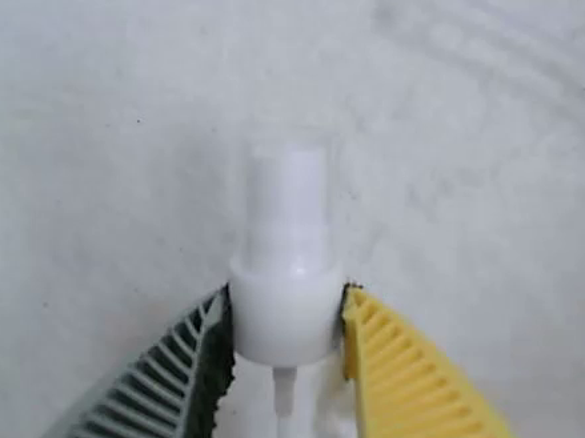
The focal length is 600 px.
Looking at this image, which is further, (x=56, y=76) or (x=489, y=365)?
(x=56, y=76)

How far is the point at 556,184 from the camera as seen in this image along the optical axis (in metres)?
0.166

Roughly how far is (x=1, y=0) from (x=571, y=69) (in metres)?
0.201

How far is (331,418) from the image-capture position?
0.164 meters

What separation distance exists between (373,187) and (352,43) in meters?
0.048

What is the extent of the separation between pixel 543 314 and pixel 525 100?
0.202 feet

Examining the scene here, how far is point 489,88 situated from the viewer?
0.581 ft

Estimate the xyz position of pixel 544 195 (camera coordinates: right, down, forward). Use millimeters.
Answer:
(70, -7, 166)

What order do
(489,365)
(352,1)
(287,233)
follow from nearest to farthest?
1. (287,233)
2. (489,365)
3. (352,1)

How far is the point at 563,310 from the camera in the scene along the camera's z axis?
0.520ft

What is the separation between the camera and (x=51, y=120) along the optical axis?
0.208 meters

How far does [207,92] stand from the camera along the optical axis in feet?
0.647

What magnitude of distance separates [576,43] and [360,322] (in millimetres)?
115

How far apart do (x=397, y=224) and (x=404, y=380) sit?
76mm

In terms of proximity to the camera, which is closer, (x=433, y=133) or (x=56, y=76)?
(x=433, y=133)

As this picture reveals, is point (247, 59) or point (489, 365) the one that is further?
point (247, 59)

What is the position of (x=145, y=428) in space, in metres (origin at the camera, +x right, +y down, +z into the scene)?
(-0.023, 0.032, 0.094)

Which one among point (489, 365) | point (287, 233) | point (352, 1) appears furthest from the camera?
point (352, 1)

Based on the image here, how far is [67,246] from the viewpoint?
0.195 metres

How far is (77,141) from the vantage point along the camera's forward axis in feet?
0.668

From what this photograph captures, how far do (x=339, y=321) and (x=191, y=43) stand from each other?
0.119m

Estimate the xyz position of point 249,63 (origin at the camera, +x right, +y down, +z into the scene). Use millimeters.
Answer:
(-14, -51, 196)

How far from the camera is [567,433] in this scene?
0.497ft
